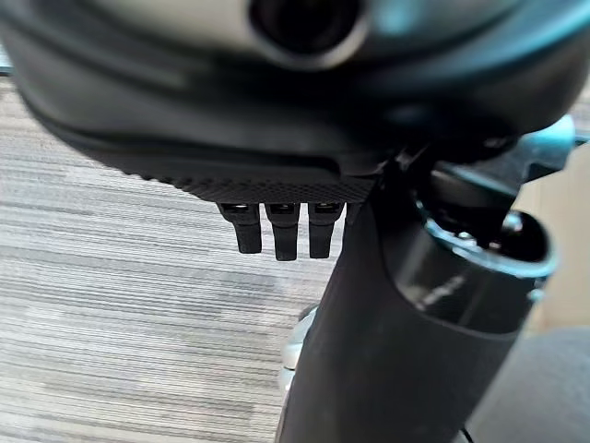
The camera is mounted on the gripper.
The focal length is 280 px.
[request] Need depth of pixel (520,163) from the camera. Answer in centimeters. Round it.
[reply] 6 centimeters
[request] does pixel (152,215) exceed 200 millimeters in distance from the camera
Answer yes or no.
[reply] yes
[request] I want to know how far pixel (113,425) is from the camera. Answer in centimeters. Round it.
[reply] 57 centimeters
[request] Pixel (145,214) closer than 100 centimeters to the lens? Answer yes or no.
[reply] yes
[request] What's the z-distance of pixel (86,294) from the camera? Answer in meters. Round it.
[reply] 0.59 meters
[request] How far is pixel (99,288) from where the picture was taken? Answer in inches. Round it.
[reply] 24 inches
